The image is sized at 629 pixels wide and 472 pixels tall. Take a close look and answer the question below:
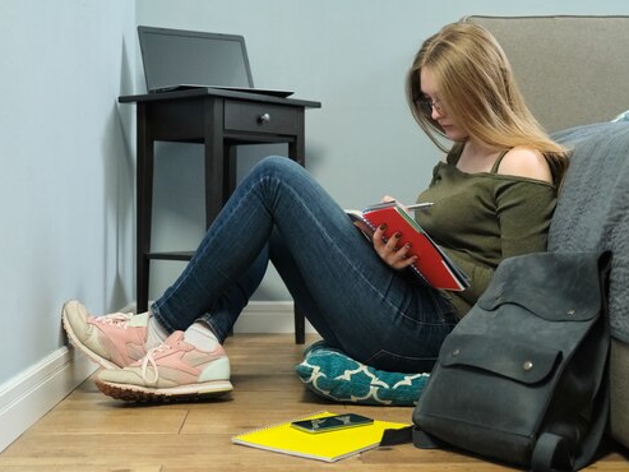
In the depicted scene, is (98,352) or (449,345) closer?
(449,345)

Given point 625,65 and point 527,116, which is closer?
point 527,116

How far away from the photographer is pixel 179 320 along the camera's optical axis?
1856 millimetres

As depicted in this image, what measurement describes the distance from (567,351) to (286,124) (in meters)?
1.49

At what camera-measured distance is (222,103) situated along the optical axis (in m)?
2.43

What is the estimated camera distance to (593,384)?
133 cm

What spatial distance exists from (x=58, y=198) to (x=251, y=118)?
32.0 inches

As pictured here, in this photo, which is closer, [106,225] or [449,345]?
[449,345]

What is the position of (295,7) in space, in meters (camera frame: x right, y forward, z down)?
(-0.06, 2.90, -0.75)

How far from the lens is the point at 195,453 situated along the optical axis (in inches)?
55.8

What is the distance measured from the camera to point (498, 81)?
170 centimetres

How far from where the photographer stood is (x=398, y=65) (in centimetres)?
291

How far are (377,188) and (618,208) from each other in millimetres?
1595

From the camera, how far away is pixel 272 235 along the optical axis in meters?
1.93

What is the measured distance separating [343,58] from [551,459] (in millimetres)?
1924

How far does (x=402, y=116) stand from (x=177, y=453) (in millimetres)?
1741

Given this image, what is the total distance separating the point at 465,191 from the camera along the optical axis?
1.67 m

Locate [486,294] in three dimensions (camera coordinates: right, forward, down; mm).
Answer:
(290, 1503, 98)

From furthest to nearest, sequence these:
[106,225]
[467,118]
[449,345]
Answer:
[106,225] → [467,118] → [449,345]

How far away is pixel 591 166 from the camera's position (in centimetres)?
152

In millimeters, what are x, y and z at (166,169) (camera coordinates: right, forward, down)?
(-486, 2911, -220)

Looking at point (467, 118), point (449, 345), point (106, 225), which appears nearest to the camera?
point (449, 345)

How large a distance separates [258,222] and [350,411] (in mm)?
412
